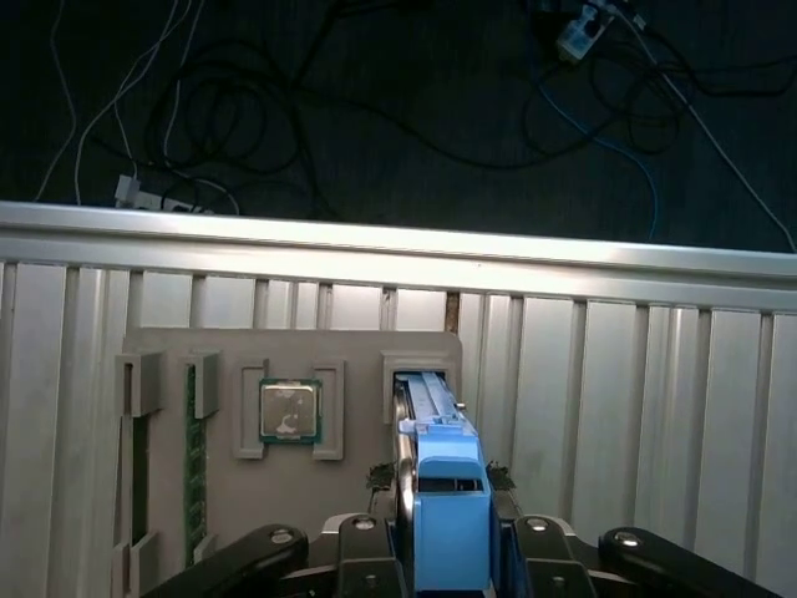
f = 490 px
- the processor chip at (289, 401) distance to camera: 288 millimetres
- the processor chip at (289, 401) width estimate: 34 millimetres
